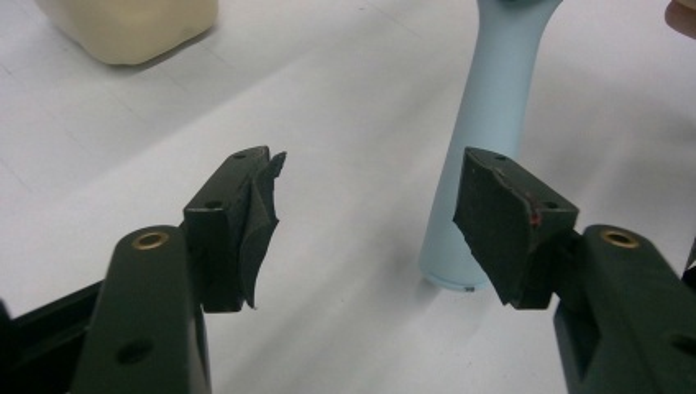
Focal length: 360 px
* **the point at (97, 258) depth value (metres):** 0.155
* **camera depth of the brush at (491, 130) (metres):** 0.124
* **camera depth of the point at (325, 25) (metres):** 0.250
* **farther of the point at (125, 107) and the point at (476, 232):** point at (125, 107)
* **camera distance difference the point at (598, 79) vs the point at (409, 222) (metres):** 0.080
